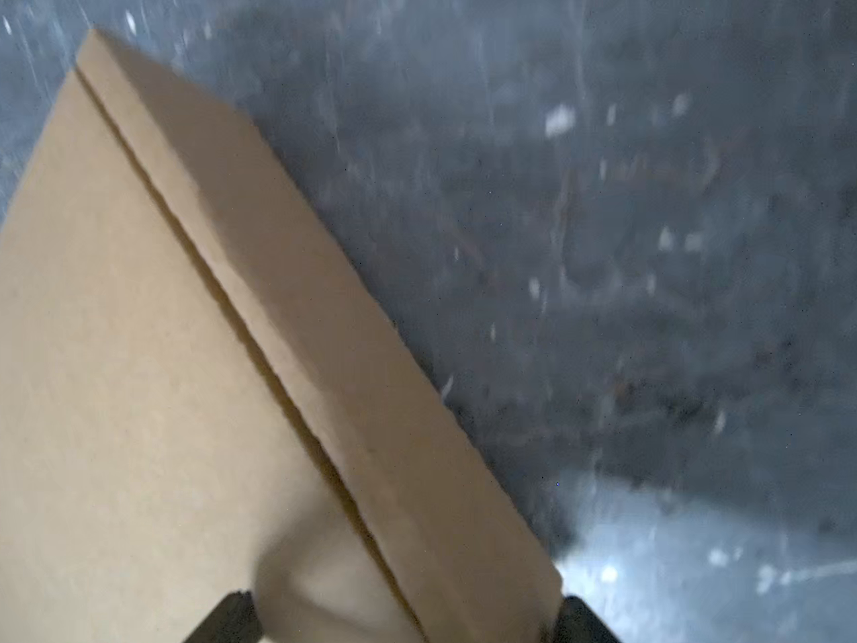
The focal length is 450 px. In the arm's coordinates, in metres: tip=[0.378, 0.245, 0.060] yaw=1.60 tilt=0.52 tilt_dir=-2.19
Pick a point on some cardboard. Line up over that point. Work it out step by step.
Cardboard: pixel (183, 433)
Spot straight below the gripper: (397, 615)
Gap right in the picture ≈ -0.047 m
Gap up in the picture ≈ 0.033 m
Picture right, in the arm's axes = (cos(yaw), sin(yaw)) = (cos(1.60), sin(1.60)) = (-0.029, 1.000)
Picture up, in the arm's axes = (-sin(yaw), cos(yaw)) = (-1.000, -0.029)
Move = gap right * picture right + gap up * picture up = -0.047 * (-0.029, 1.000) + 0.033 * (-1.000, -0.029) = (-0.032, -0.048) m
Target = tip + move = (0.378, 0.245) + (-0.032, -0.048) = (0.346, 0.197) m
Length of the move = sqrt((-0.032)^2 + (-0.048)^2) = 0.058 m
Lined up to begin with (within 0.02 m)? 0.058 >= 0.02, so no
